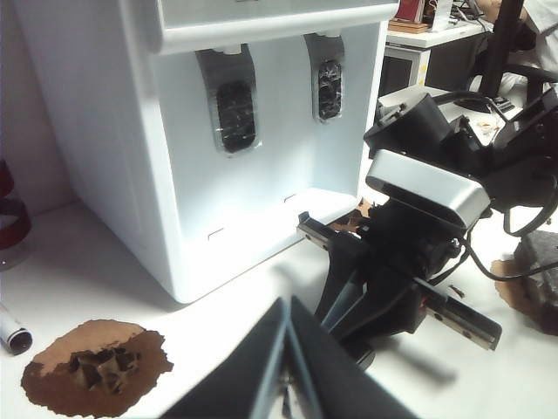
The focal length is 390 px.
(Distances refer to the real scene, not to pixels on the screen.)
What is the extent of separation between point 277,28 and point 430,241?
7.21 inches

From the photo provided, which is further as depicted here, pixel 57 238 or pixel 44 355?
pixel 57 238

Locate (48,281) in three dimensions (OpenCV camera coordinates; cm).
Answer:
(-23.4, 6.9, 39.0)

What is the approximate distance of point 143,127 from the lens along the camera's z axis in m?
0.26

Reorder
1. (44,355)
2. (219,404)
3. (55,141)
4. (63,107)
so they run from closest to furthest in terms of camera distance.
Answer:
(219,404), (44,355), (63,107), (55,141)

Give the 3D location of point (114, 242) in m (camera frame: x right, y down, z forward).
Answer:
(-0.189, 0.035, 0.438)

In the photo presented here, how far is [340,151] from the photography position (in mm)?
443

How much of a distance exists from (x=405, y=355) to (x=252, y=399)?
281 millimetres

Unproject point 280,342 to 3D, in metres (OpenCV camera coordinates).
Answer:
(-0.001, 0.026, 0.078)

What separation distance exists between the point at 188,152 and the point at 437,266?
0.696 ft

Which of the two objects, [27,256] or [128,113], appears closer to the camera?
[128,113]

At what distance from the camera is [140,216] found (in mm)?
333

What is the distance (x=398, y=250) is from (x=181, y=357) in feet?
0.60

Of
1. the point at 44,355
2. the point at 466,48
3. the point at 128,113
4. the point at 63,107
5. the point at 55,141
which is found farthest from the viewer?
the point at 466,48

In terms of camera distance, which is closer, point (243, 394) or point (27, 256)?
point (243, 394)

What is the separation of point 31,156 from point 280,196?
289 millimetres

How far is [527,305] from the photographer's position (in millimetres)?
365

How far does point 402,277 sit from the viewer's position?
0.27 metres

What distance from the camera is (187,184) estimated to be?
1.138 feet

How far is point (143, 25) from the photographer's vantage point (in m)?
0.23

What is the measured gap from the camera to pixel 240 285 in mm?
373

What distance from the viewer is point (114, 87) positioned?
26.8 centimetres

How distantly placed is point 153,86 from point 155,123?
2.4 cm
